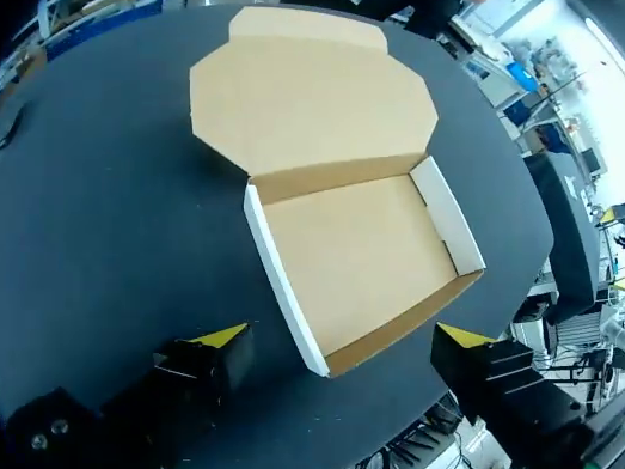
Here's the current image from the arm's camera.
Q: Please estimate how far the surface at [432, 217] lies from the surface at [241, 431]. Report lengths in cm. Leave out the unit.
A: 28.8
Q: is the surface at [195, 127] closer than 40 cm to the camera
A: Yep
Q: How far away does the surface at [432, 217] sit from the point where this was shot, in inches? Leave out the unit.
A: 10.5
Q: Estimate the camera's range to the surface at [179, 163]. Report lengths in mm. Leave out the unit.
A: 202
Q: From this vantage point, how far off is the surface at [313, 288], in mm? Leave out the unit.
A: 206
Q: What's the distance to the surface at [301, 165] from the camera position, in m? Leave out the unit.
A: 0.195
